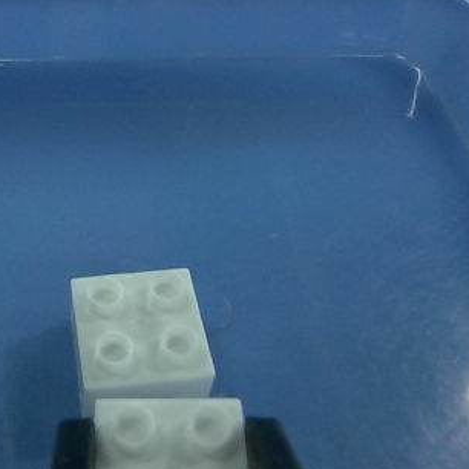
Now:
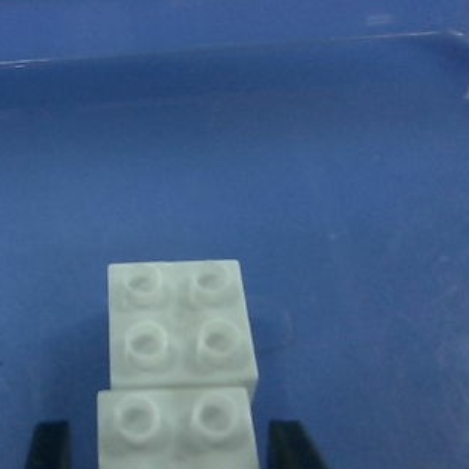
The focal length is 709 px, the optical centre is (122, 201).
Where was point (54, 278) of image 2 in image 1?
[21, 260]
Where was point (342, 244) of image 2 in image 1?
[282, 242]
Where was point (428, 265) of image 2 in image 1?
[356, 264]
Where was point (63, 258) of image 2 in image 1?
[31, 242]
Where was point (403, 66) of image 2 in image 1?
[351, 85]
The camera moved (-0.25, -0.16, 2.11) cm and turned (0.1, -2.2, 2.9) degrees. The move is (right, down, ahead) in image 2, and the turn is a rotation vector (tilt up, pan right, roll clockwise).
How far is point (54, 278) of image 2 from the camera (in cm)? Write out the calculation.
Same point in image 1: (21, 260)
Lens distortion: small
Without the rotation = (21, 260) rotated by (-0.1, 2.2, -2.9) degrees = (52, 265)
Disparity in y = 265 - 278 = -13 px
Pixels from centre = 265 - 201 = 64 px
Depth = (focal length · move down - pixels from centre · move ahead) / disparity = (709 · (-0.16) - 64 · 2.11) / (-13) = (-113.44 - 135.04) / (-13) = -248.48 / (-13) = 19.1 cm
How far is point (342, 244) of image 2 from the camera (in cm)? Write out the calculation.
Same point in image 1: (282, 242)
Lens distortion: small
Without the rotation = (282, 242) rotated by (-0.1, 2.2, -2.9) degrees = (313, 235)
Disparity in x = 313 - 342 = -29 px
Pixels from centre = 313 - 122 = 191 px
Depth = (focal length · move right - pixels from centre · move ahead) / disparity = (709 · (-0.25) - 191 · 2.11) / (-29) = (-177.25 - 403.01) / (-29) = -580.26 / (-29) = 20.0 cm
